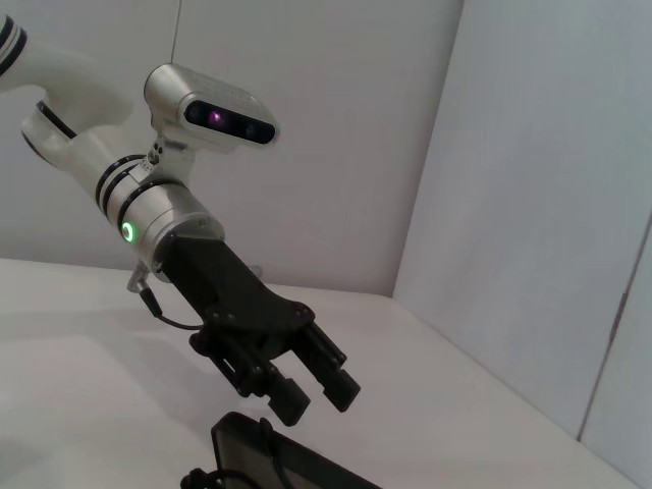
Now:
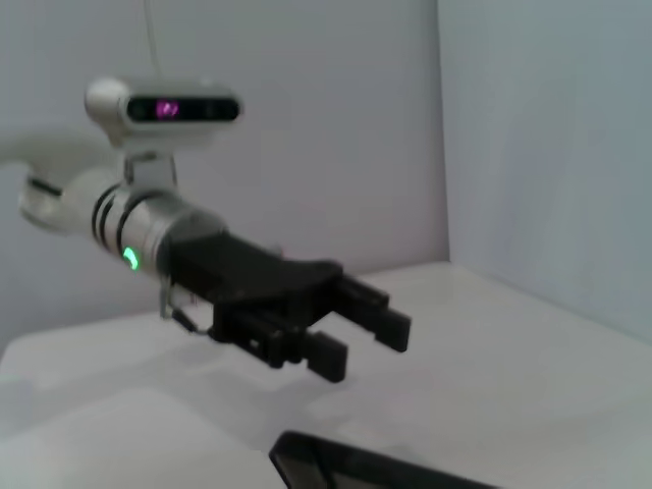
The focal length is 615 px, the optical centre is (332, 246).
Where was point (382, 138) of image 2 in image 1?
[365, 168]
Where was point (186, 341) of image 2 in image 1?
[136, 307]
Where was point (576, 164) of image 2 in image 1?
[533, 243]
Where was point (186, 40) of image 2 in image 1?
[211, 23]
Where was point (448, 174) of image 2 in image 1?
[414, 219]
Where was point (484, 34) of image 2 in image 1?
[483, 103]
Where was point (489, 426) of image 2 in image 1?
[403, 456]
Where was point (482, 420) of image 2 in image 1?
[398, 449]
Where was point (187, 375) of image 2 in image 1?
[129, 339]
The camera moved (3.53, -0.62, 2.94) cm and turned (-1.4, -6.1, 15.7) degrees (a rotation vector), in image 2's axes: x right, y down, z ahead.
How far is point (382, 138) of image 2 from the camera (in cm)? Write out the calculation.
Same point in image 1: (365, 168)
Lens distortion: small
Without the rotation = (365, 168) rotated by (1.4, 6.1, -15.7) degrees = (406, 137)
Disparity in x = 406 - 382 = 24 px
Pixels from centre = 406 - 332 = 74 px
Depth = (focal length · move right - pixels from centre · move ahead) / disparity = (615 · 3.53 - 74 · 2.94) / 24 = (2170.95 - 217.56) / 24 = 1953.39 / 24 = 81.4 cm
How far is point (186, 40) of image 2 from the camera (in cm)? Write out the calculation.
Same point in image 1: (211, 23)
Lens distortion: small
Without the rotation = (211, 23) rotated by (1.4, 6.1, -15.7) degrees = (220, 43)
Disparity in x = 220 - 186 = 34 px
Pixels from centre = 220 - 332 = -112 px
Depth = (focal length · move right - pixels from centre · move ahead) / disparity = (615 · 3.53 - (-112) · 2.94) / 34 = (2170.95 - (-329.28)) / 34 = 2500.23 / 34 = 73.5 cm
